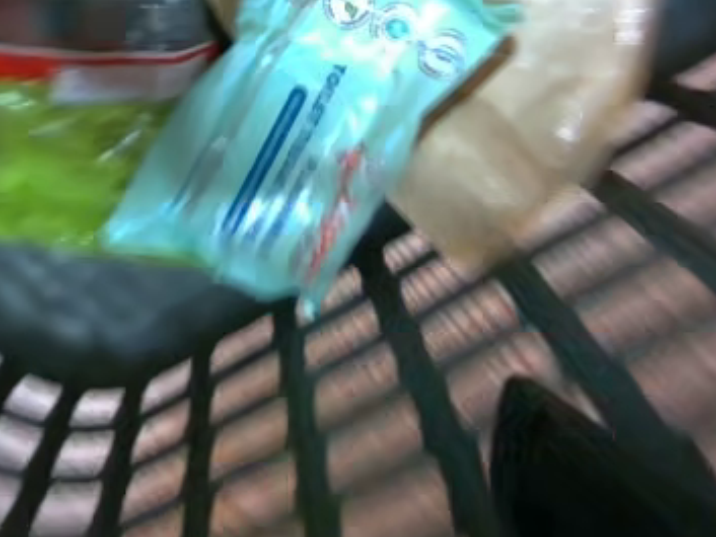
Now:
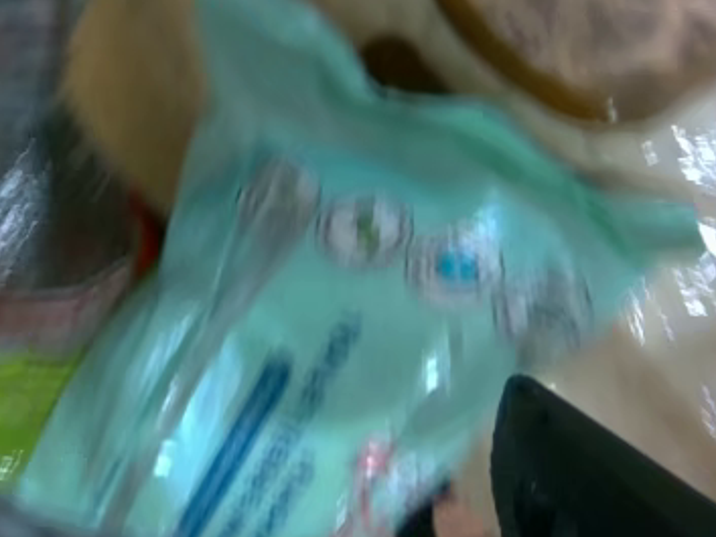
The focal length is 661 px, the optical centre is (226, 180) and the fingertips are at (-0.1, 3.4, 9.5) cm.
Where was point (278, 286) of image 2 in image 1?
[301, 36]
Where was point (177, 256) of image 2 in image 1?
[246, 18]
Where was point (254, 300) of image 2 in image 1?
[288, 45]
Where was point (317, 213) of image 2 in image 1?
out of view
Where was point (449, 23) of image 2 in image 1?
out of view
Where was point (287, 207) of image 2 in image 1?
out of view
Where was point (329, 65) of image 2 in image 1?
out of view
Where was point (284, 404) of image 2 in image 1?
[301, 116]
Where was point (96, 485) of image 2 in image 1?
[177, 187]
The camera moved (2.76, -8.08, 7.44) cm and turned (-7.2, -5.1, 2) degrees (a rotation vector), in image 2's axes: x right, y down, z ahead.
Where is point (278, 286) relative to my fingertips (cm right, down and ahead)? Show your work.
Match in image 1: (301, 36)
Lens distortion: small
With the camera's turn undone = (301, 36) rotated by (7.2, 5.1, -2) degrees = (358, -61)
Parallax in y = -61 - 286 = -347 px
Pixels from centre = -61 - 180 = -241 px
Depth = (focal length · move down - pixels from centre · move ahead) / parallax = (661 · (-8.08) - (-241) · 7.44) / (-347) = (-5340.88 - (-1793.04)) / (-347) = -3547.84 / (-347) = 10.2 cm
Right of the camera = (x - centre x) · depth / focal length = (278 - 226) · 10.2 / 661 = 0.8 cm
Down from the camera = (y - centre y) · depth / focal length = (286 - 180) · 10.2 / 661 = 1.6 cm
Offset = (right, down, depth) - fingertips = (0.8, 1.6, 10.2) - (-0.1, 3.4, 9.5) = (0.9, -1.8, 0.7) cm
Would closing now pinch that exact spot? maybe
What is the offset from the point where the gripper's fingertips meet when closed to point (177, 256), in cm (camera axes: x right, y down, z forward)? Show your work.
Match in image 1: (246, 18)
Lens distortion: small
With the camera's turn undone = (246, 18) rotated by (7.2, 5.1, -2) degrees = (300, -76)
Parallax in y = -76 - 256 = -332 px
Pixels from centre = -76 - 180 = -256 px
Depth = (focal length · move down - pixels from centre · move ahead) / parallax = (661 · (-8.08) - (-256) · 7.44) / (-332) = (-5340.88 - (-1904.64)) / (-332) = -3436.24 / (-332) = 10.4 cm
Right of the camera = (x - centre x) · depth / focal length = (177 - 226) · 10.4 / 661 = -0.8 cm
Down from the camera = (y - centre y) · depth / focal length = (256 - 180) · 10.4 / 661 = 1.2 cm
Offset = (right, down, depth) - fingertips = (-0.8, 1.2, 10.4) - (-0.1, 3.4, 9.5) = (-0.7, -2.2, 0.9) cm
Would closing now pinch that exact spot? no
